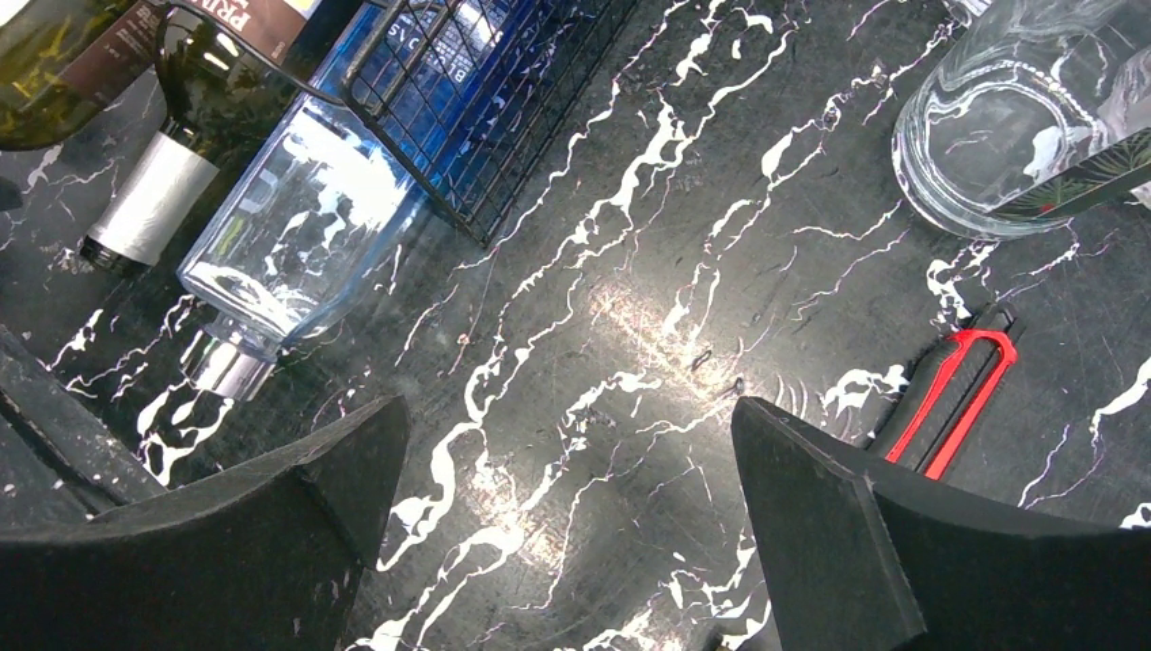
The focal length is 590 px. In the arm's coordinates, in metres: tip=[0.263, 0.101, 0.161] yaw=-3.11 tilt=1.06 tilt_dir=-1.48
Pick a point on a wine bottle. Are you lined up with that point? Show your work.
Wine bottle: pixel (230, 94)
Where the gripper would land, going straight down: (599, 424)
Offset right in the picture ≈ -0.168 m
Offset up in the picture ≈ 0.152 m
Picture right, in the arm's axes = (cos(yaw), sin(yaw)) = (cos(-3.11), sin(-3.11)) = (-1.000, -0.032)
Picture up, in the arm's axes = (-sin(yaw), cos(yaw)) = (0.032, -1.000)
Move = offset right * picture right + offset up * picture up = -0.168 * (-1.000, -0.032) + 0.152 * (0.032, -1.000) = (0.173, -0.147) m
Goal = tip + move = (0.263, 0.101) + (0.173, -0.147) = (0.436, -0.046) m
Length of the move = sqrt(0.173^2 + (-0.147)^2) = 0.227 m
Lined up (within 0.02 m)? 0.227 >= 0.02, so no
